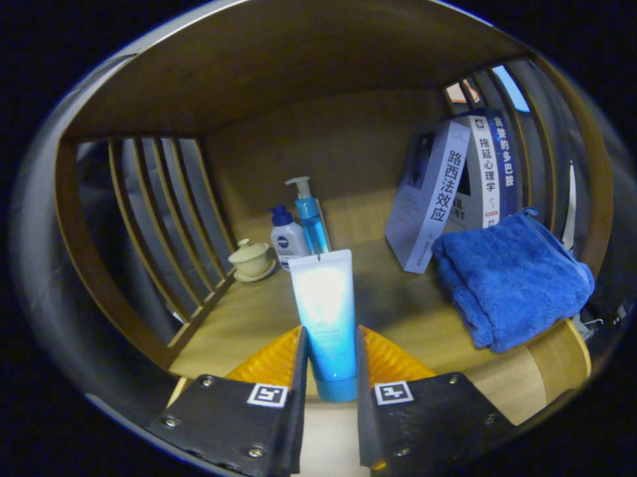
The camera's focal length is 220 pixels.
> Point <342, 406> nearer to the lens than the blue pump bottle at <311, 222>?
Yes.
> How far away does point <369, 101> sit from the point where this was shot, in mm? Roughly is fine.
344 millimetres.
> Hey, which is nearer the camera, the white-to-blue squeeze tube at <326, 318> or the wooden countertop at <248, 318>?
The white-to-blue squeeze tube.
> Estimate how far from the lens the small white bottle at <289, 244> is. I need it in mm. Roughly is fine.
375 millimetres.
